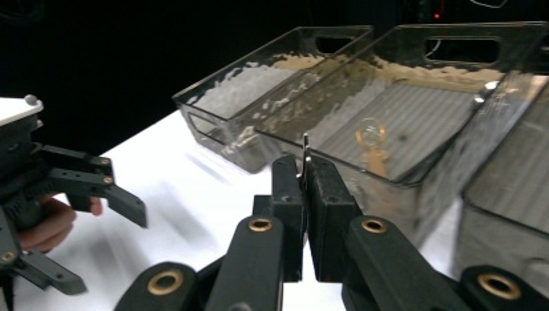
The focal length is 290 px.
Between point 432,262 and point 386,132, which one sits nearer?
point 432,262

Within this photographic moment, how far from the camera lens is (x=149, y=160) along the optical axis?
0.434 meters

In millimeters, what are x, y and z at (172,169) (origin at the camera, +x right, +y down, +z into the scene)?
(-141, 19, 396)

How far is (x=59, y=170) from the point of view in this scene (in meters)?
0.235

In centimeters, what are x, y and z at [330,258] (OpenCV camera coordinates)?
(1.5, 2.9, 8.0)

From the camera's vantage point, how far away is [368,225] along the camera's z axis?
0.236ft

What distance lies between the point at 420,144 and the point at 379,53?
0.137 metres

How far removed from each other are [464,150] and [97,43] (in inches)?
31.86

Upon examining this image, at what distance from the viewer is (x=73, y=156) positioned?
0.787 ft

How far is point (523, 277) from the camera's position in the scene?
5.73 inches

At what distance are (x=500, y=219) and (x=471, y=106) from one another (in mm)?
236

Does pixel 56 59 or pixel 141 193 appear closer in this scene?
pixel 141 193

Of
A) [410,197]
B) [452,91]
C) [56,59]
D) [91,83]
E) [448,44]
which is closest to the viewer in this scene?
[410,197]

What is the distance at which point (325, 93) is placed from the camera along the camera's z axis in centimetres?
32.1

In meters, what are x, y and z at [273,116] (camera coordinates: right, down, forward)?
(-0.001, -0.038, 0.280)

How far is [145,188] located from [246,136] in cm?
17.1

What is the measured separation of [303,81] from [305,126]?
0.060 metres

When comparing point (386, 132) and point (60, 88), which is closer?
point (386, 132)

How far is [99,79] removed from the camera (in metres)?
0.724

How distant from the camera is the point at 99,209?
253mm

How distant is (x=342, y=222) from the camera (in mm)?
77

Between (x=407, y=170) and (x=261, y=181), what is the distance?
15.0 centimetres

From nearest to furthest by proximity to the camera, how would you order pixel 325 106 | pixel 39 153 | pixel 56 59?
pixel 39 153
pixel 325 106
pixel 56 59
